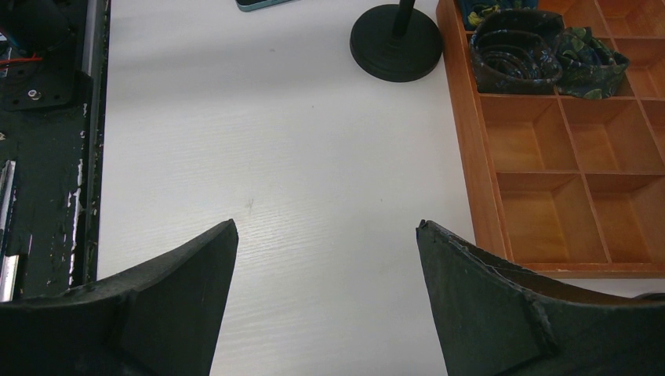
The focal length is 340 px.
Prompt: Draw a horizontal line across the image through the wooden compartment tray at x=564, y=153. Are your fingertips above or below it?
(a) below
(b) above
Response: a

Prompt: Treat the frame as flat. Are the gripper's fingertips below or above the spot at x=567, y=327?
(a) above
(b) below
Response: a

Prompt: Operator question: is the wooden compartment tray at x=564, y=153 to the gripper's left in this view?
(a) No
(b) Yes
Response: a

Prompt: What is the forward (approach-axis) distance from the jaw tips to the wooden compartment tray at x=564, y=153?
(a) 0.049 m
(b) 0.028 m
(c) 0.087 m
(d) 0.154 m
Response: d

